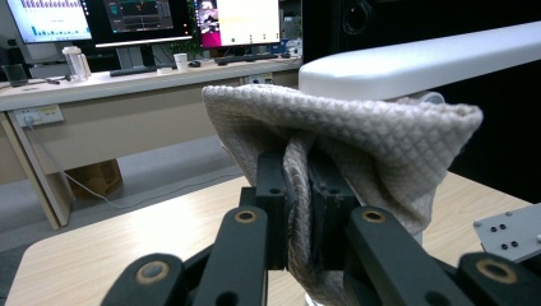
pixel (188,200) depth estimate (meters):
0.6
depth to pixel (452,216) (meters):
0.5
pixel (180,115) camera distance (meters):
1.7
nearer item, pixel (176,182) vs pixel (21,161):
pixel (21,161)
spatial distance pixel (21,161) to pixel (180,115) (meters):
0.8
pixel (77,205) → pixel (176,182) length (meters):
0.6
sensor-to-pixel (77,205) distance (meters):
1.8
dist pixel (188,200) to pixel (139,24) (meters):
1.7
